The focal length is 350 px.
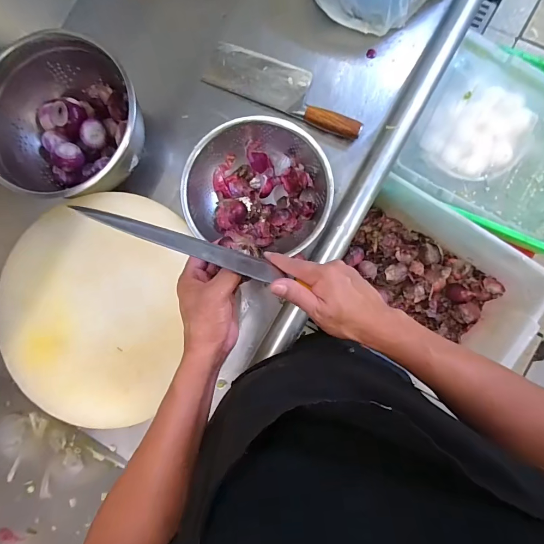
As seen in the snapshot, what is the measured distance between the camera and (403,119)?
0.581 meters

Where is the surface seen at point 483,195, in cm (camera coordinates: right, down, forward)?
(45.9, -16.8, 76.5)

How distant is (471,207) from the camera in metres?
0.763

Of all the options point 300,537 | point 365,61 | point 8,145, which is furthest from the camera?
point 365,61

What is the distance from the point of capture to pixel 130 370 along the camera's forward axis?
0.545 m

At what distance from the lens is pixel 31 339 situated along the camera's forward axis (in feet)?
1.781

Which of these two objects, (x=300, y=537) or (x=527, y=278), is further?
(x=527, y=278)

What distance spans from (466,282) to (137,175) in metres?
0.728

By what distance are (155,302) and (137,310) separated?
0.030 m

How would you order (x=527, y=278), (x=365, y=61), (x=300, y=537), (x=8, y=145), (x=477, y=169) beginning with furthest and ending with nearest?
1. (x=477, y=169)
2. (x=527, y=278)
3. (x=365, y=61)
4. (x=8, y=145)
5. (x=300, y=537)

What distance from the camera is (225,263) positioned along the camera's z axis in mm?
349

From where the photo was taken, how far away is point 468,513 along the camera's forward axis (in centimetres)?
21.2

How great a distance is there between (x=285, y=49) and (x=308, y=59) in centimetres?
5.0

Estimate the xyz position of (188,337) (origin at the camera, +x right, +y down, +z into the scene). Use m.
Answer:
(-0.091, 0.070, 0.371)

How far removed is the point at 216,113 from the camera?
0.651 meters

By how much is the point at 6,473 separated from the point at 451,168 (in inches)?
42.16

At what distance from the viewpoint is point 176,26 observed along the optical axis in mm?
760

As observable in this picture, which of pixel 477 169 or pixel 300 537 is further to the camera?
pixel 477 169

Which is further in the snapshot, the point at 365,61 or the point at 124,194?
the point at 365,61

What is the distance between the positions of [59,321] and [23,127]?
0.348 metres

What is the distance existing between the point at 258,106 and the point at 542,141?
627 mm

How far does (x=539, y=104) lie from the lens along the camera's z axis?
29.35 inches

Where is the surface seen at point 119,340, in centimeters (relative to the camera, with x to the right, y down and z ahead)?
(-24.4, 10.8, 54.4)
